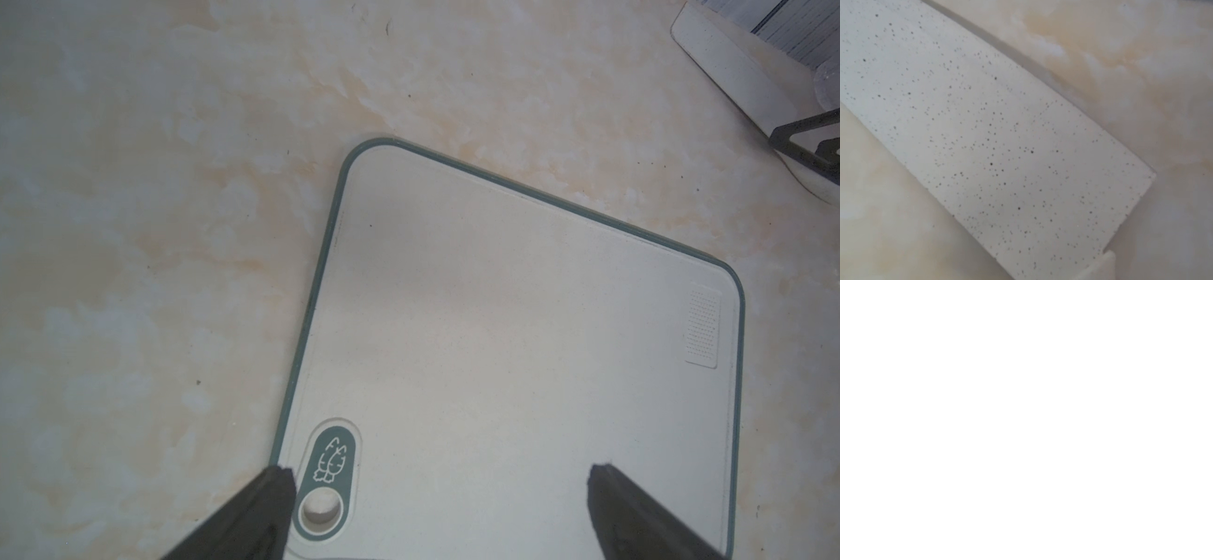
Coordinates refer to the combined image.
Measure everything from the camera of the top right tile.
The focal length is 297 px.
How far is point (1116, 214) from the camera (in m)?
0.12
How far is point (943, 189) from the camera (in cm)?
13.6
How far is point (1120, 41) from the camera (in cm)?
14.1
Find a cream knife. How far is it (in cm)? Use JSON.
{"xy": [967, 128], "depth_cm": 14.0}
